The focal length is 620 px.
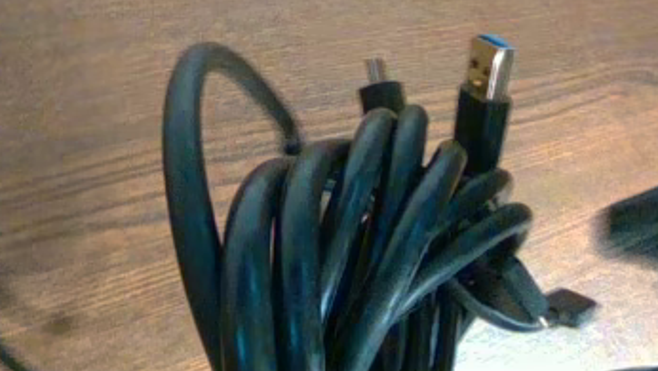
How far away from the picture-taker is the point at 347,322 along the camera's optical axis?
0.336 ft

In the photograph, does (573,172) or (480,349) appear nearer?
(480,349)

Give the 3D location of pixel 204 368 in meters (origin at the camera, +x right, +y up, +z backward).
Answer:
(-0.054, -0.078, -0.258)

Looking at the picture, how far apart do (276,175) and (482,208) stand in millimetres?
55

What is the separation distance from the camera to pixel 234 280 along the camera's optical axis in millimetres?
83

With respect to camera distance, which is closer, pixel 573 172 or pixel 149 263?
pixel 149 263

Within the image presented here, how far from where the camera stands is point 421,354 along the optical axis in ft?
0.460

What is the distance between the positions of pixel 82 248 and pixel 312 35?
16.6cm

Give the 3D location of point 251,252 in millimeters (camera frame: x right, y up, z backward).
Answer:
(-11, -9, -86)

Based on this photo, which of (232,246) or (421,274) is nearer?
(232,246)

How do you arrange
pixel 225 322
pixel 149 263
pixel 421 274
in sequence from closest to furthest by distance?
pixel 225 322, pixel 421 274, pixel 149 263

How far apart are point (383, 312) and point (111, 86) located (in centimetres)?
21.4

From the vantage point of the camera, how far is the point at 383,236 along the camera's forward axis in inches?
4.42

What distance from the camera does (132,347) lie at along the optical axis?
247mm

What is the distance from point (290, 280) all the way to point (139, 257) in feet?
0.624

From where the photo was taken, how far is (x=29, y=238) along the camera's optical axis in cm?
24.2

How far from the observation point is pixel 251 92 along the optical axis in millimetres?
303

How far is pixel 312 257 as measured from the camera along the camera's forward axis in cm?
8.9

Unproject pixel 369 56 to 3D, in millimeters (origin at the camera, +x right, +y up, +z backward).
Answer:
(22, 71, -353)

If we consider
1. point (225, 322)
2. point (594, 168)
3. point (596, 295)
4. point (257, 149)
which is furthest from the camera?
point (594, 168)

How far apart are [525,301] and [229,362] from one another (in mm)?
94

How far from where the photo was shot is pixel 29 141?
25.4 centimetres

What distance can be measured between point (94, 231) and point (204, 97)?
0.275ft
